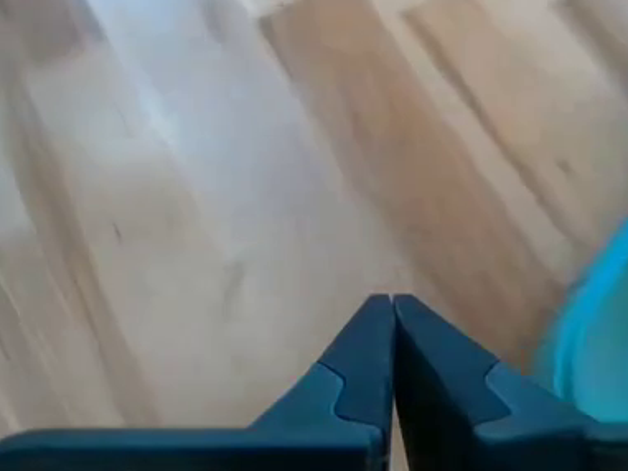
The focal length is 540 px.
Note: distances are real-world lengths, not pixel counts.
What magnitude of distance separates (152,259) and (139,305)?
14mm

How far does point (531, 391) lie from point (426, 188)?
0.339 ft

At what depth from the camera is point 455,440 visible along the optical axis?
0.208 feet

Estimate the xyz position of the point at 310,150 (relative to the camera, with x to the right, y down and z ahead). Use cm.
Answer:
(-0.1, -2.6, 16.6)

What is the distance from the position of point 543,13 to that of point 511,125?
46 millimetres

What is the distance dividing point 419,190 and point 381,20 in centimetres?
6.3

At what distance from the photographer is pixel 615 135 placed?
0.165 metres

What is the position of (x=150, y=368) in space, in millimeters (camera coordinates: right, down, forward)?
(-45, 36, 150)

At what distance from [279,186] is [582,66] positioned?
0.109m

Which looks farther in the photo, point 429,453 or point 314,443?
point 429,453

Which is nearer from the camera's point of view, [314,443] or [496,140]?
[314,443]

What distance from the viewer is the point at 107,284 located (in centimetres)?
15.7

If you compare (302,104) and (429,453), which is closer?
(429,453)

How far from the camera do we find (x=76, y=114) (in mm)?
172

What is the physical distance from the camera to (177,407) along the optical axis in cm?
14.7

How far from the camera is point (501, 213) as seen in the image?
159mm

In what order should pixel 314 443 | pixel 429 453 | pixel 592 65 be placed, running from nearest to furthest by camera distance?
pixel 314 443, pixel 429 453, pixel 592 65

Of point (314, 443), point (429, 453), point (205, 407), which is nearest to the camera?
point (314, 443)

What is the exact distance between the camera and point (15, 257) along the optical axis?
0.524 ft

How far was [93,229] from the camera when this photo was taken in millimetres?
161

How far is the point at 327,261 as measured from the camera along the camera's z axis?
0.157 m

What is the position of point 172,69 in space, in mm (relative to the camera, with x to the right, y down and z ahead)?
(-46, -54, 176)

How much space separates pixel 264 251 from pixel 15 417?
80 millimetres
